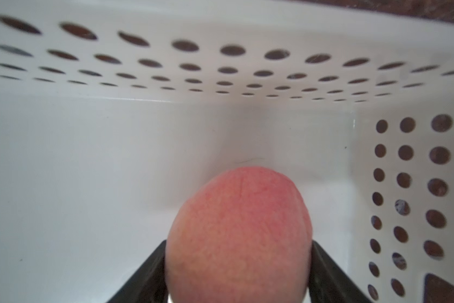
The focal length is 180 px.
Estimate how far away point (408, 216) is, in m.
0.104
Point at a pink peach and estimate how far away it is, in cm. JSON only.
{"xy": [238, 234], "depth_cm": 7.1}
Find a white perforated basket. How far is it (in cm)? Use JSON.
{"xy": [237, 64], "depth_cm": 7.0}
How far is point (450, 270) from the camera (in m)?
0.087
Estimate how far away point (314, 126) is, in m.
0.130
